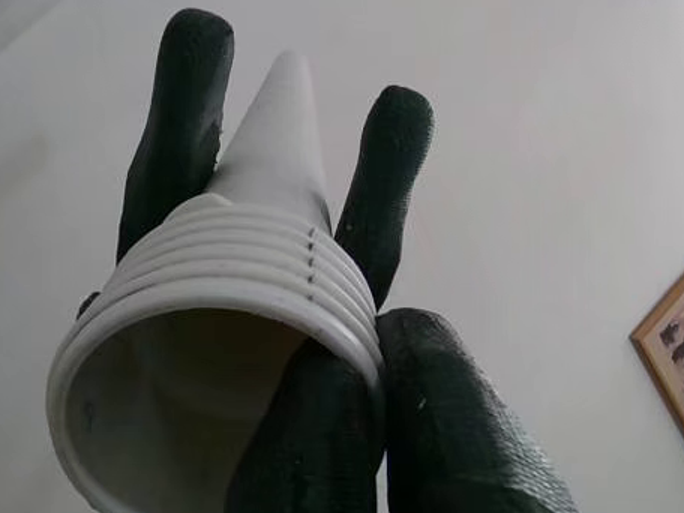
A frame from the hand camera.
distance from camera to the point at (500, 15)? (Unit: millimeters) 839 mm.
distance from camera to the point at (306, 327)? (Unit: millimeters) 75 mm.
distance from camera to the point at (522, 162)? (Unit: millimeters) 866 mm.
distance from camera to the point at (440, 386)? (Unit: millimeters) 69 mm.
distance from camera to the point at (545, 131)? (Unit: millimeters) 875 mm.
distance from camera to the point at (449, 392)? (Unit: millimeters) 69 mm.
